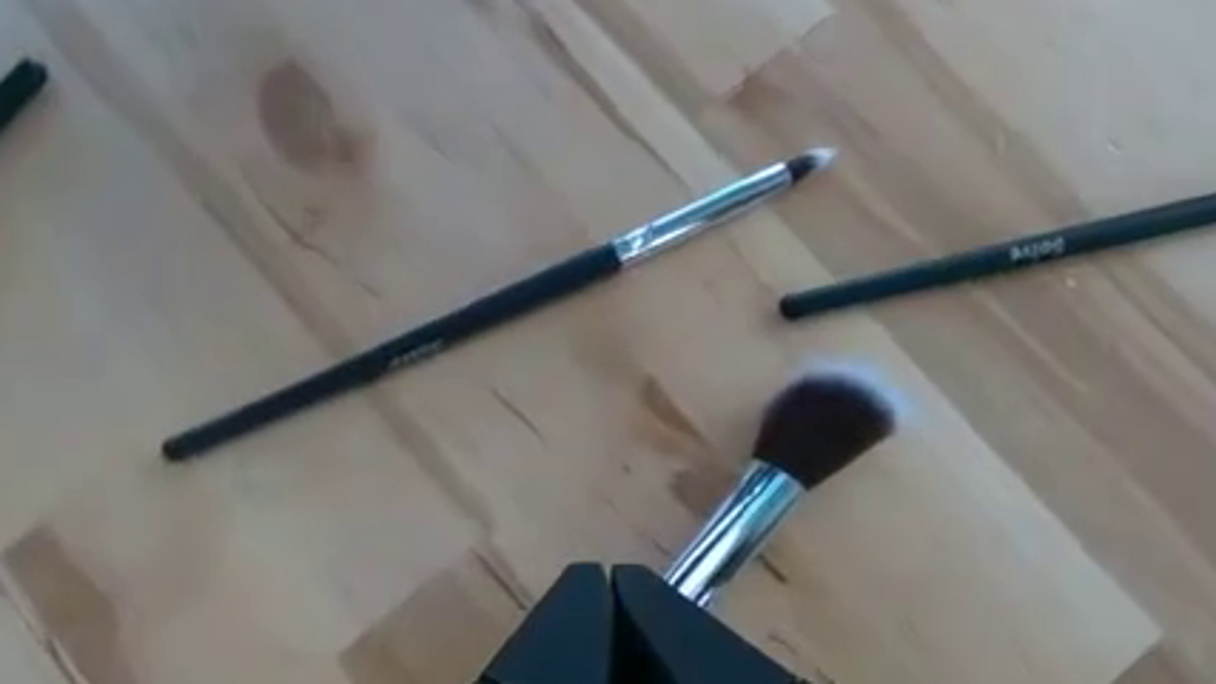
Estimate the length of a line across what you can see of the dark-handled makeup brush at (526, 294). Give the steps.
Real size ≈ 15.7 cm
Edge pixels: (168, 457), (832, 156)
Size in pixels = √((832 - 168)² + (457 - 156)²) = 729 px
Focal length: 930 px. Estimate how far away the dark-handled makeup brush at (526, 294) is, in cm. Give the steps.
Depth = focal length × real size / size in pixels = 930 × 15.7 / 729 = 20.0 cm
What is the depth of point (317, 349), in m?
0.199
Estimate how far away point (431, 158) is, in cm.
20.6
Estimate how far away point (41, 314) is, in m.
0.203
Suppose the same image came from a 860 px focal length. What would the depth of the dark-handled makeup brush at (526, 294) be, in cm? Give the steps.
Depth = focal length × real size / size in pixels = 860 × 15.7 / 729 = 18.5 cm
